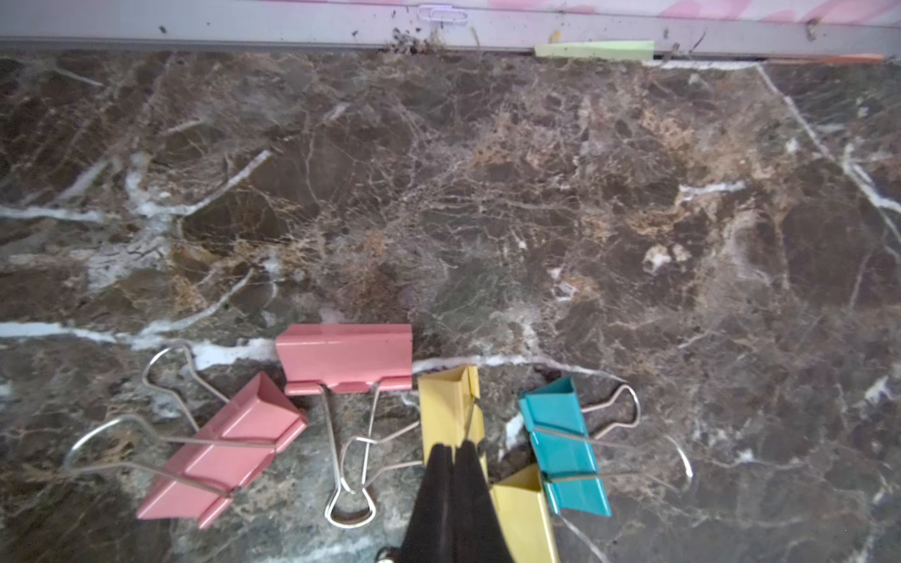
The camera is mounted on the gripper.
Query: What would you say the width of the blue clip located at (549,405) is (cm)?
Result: 2.4 cm.
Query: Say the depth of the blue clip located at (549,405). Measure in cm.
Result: 13.8 cm.
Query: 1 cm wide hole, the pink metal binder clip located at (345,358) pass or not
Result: No.
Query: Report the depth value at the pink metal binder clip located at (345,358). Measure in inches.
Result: 4.9 in.
